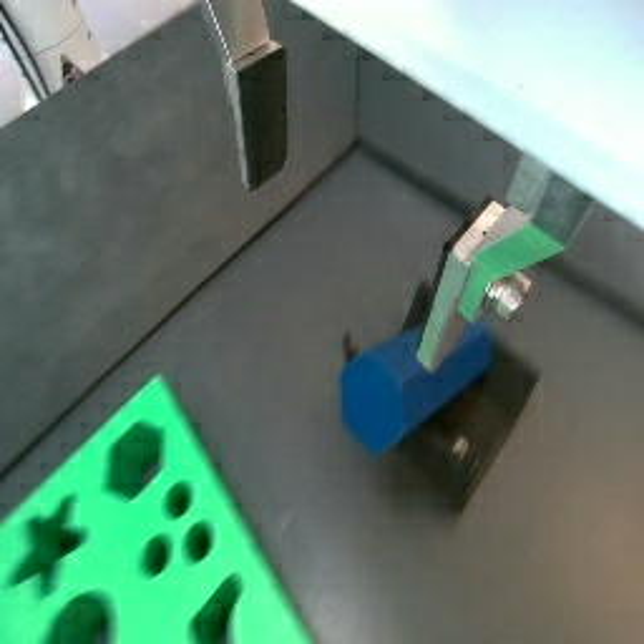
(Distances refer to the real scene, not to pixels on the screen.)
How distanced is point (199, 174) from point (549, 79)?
17.68 inches

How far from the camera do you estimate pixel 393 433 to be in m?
0.23

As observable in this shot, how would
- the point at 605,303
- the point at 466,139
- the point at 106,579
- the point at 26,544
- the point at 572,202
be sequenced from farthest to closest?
the point at 466,139
the point at 605,303
the point at 26,544
the point at 106,579
the point at 572,202

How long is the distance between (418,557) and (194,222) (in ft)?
1.16

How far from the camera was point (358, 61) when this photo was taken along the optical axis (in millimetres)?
544

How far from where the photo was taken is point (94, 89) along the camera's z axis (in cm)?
42.1

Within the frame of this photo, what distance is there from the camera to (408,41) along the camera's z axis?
3.09 inches

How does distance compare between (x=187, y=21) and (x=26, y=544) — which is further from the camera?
(x=187, y=21)

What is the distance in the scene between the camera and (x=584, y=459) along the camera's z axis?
316mm

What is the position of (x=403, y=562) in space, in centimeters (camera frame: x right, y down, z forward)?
(6.9, 13.8, 30.2)

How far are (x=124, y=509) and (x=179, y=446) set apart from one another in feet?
0.17

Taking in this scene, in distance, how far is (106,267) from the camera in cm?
42.6

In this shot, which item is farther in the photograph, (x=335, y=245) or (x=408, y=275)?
(x=335, y=245)

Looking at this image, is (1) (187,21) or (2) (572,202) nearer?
(2) (572,202)

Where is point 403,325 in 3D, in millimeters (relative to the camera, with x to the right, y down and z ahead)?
(89, 1, 393)

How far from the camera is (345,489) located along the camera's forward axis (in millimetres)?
336

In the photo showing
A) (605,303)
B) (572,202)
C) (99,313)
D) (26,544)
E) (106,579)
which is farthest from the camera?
(99,313)

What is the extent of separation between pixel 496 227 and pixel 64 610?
0.33 meters

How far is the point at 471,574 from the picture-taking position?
0.956 ft

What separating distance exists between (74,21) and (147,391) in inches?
16.94

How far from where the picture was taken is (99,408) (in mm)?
414

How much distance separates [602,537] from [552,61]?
32.3 cm

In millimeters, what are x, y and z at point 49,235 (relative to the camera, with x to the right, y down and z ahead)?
(-275, -70, 404)
